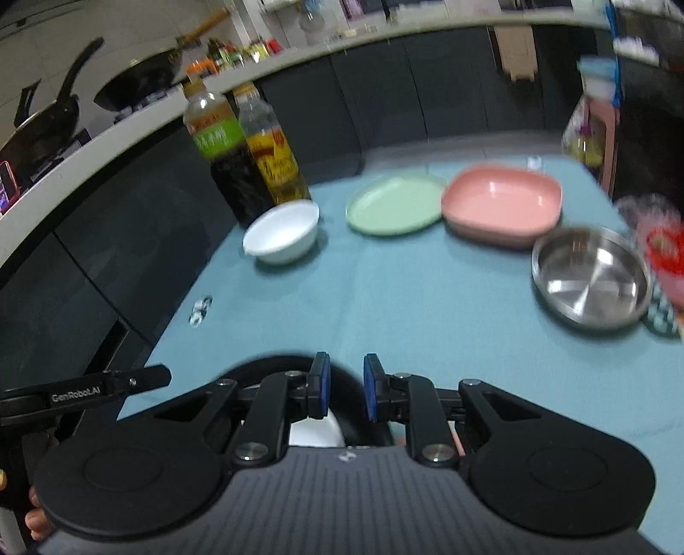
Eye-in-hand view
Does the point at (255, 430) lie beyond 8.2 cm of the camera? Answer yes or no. no
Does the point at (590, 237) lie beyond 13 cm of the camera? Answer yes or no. yes
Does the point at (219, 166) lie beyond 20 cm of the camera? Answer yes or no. yes
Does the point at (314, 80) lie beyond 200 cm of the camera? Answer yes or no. no
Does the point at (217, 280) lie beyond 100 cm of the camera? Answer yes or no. no
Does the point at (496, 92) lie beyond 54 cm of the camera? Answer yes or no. yes
